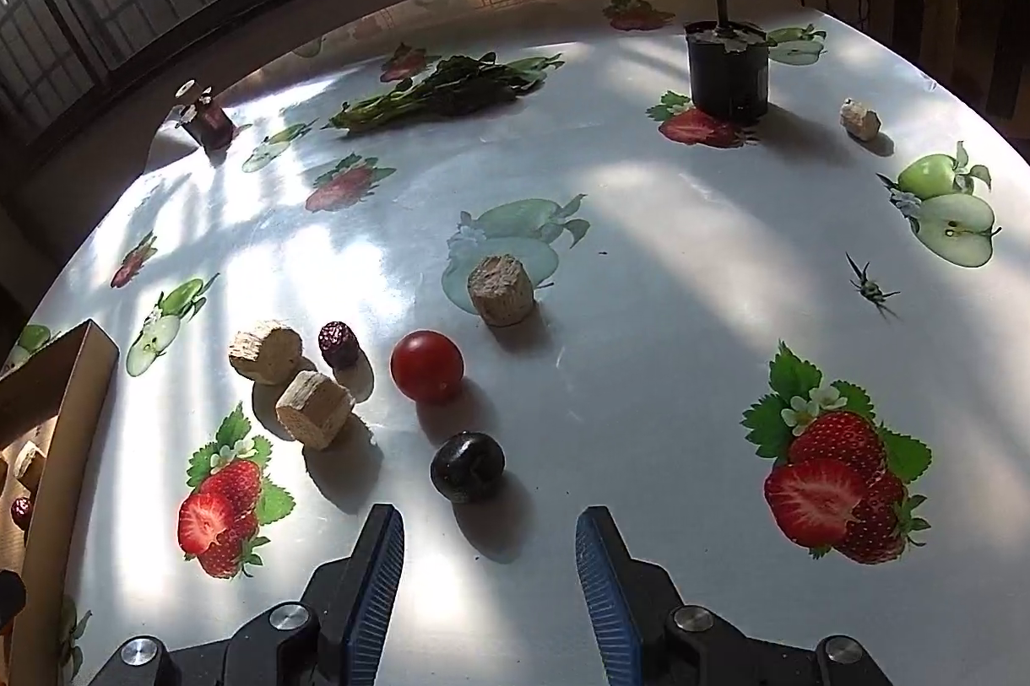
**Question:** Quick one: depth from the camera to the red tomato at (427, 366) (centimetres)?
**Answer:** 20.7

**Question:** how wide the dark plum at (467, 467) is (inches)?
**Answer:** 1.0

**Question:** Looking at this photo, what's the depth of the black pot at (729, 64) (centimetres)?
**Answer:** 26.0

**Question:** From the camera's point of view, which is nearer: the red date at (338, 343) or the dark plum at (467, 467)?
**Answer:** dark plum

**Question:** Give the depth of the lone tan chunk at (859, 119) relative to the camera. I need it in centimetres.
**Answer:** 23.8

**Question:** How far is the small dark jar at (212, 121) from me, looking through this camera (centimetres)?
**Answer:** 55.9

